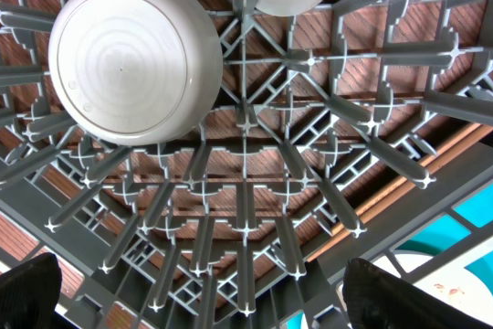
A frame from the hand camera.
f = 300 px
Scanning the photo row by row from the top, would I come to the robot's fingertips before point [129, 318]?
Yes

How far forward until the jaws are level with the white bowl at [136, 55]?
113mm

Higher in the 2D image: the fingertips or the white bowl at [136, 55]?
The white bowl at [136, 55]

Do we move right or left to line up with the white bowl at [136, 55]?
Left

